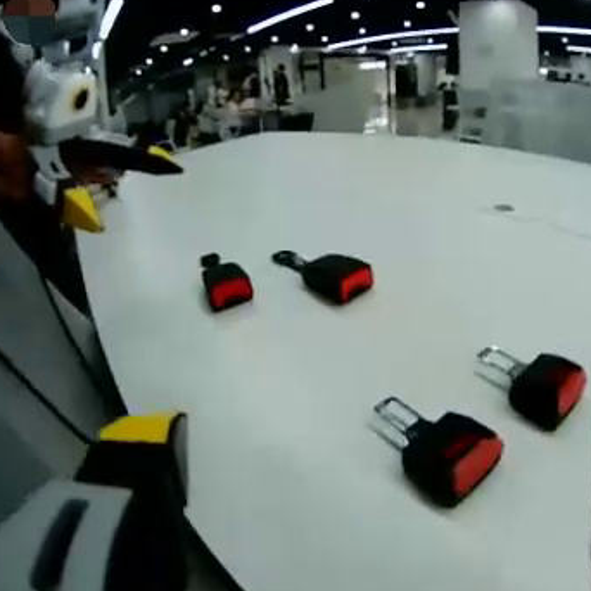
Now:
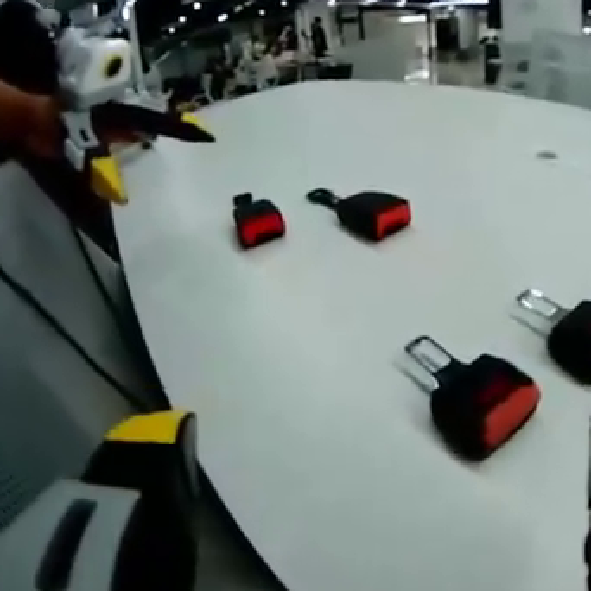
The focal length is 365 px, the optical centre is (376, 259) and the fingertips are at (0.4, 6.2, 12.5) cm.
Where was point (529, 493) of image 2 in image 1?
[498, 535]
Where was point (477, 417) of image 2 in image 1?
[446, 469]
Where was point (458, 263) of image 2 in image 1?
[420, 324]
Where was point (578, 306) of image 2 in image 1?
[535, 360]
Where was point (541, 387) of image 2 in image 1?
[504, 439]
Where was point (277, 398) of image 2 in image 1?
[255, 458]
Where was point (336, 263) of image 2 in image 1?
[302, 327]
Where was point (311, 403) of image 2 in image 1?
[289, 463]
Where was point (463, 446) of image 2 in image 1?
[434, 496]
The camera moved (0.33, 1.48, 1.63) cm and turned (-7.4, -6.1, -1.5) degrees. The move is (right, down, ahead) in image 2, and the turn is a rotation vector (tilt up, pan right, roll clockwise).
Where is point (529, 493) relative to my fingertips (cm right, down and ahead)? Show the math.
Same point in image 1: (498, 535)
Lens distortion: too large to triangulate
Depth by eye ~ 14.6 cm
Right of the camera ~ 7.8 cm
Down from the camera ~ 11.9 cm
From the fingertips = (right, down, depth) - fingertips = (7.8, 11.9, 14.6) - (0.4, 6.2, 12.5) = (7.4, 5.7, 2.1) cm
Would closing now pinch that exact spot? no
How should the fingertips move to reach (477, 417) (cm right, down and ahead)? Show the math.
Same point in image 1: (446, 469)
Lens distortion: too large to triangulate
Depth by eye ~ 16.3 cm
Right of the camera ~ 5.0 cm
Down from the camera ~ 7.8 cm
From the fingertips = (right, down, depth) - fingertips = (5.0, 7.8, 16.3) - (0.4, 6.2, 12.5) = (4.6, 1.6, 3.8) cm
Would closing now pinch that exact spot? no
